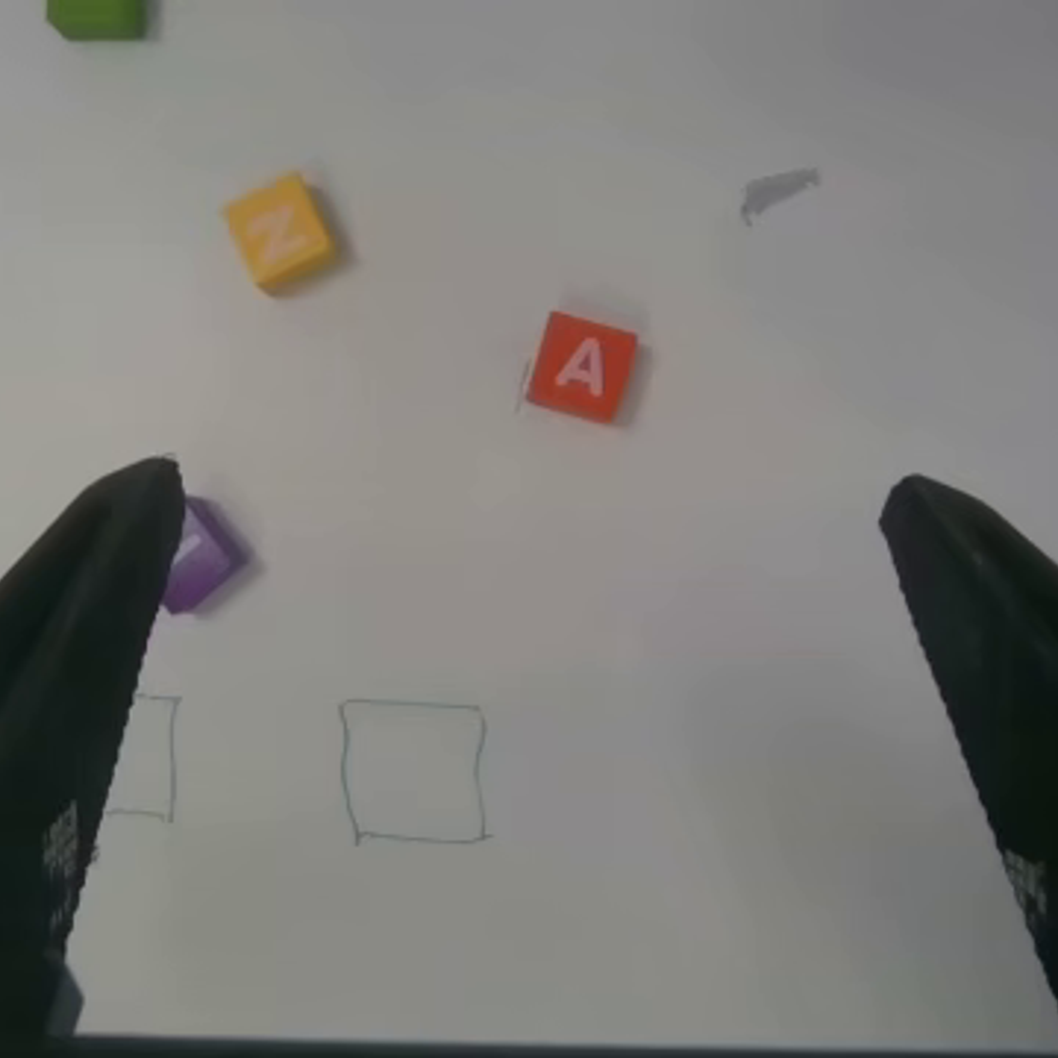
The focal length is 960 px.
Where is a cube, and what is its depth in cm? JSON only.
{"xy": [277, 224], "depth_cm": 32.0}
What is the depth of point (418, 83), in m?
0.33
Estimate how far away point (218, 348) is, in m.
0.34
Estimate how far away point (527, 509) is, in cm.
33.0
